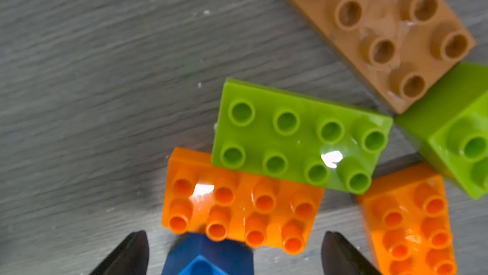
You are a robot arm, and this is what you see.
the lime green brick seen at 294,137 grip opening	29 millimeters
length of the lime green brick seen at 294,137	59 millimeters
